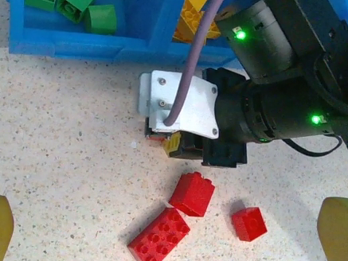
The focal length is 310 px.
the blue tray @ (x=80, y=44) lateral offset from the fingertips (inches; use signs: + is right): -3
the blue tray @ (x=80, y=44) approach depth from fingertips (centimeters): 24
